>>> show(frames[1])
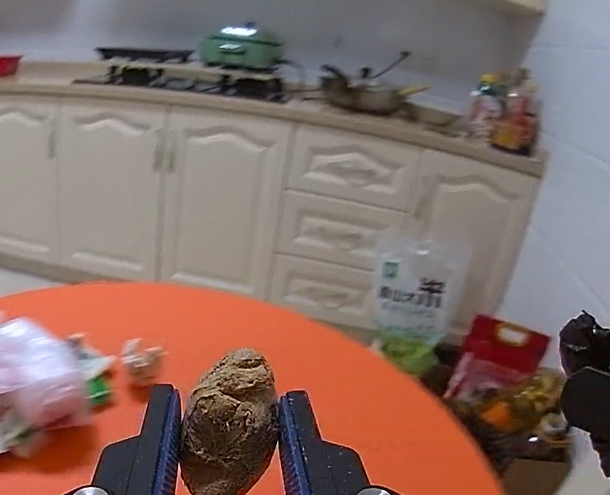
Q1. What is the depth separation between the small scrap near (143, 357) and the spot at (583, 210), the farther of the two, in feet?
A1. 2.8 ft.

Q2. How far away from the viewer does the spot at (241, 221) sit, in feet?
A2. 5.6 ft.

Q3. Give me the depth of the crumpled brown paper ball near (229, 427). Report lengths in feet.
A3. 0.4 ft.

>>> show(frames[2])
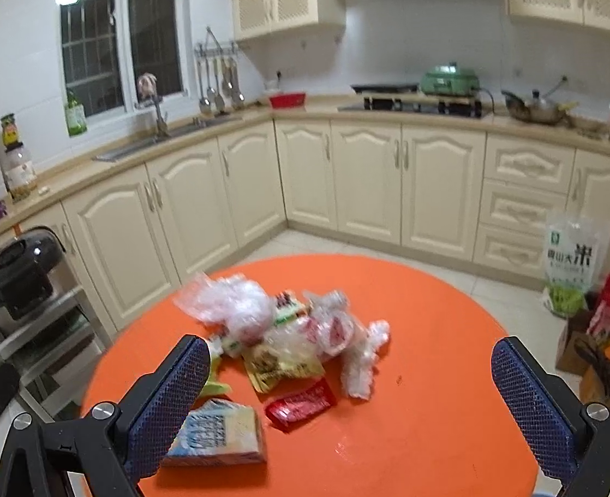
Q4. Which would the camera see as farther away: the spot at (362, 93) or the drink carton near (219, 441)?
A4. The spot at (362, 93).

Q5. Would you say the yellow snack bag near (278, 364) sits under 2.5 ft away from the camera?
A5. Yep.

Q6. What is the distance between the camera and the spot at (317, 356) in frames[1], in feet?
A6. 1.5 ft.

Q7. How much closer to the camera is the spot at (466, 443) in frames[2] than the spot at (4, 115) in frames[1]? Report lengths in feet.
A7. 4.5 ft.

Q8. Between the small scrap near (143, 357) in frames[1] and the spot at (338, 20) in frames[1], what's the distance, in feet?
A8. 6.3 ft.

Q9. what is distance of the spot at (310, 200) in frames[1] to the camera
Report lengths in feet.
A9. 5.4 ft.

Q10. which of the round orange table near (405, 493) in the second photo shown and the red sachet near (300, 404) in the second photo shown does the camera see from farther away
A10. The red sachet.

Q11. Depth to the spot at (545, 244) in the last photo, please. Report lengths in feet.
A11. 4.0 ft.

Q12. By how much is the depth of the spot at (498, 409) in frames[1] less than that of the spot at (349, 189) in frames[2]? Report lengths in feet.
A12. 2.4 ft.

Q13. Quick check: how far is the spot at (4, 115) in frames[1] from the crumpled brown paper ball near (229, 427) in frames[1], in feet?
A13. 6.5 ft.

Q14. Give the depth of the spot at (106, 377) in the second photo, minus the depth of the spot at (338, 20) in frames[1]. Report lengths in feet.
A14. -5.2 ft.

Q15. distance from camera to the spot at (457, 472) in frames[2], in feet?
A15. 0.8 ft.

